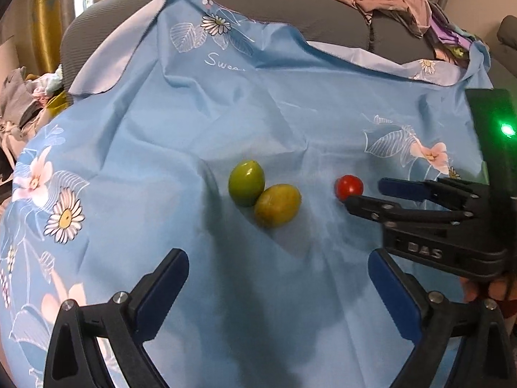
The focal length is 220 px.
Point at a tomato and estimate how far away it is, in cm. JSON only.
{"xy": [348, 186], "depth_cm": 21.7}
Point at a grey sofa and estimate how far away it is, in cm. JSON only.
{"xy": [335, 15], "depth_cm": 39.8}
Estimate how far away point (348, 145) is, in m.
0.249
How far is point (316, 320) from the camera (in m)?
0.151
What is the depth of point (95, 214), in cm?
15.8
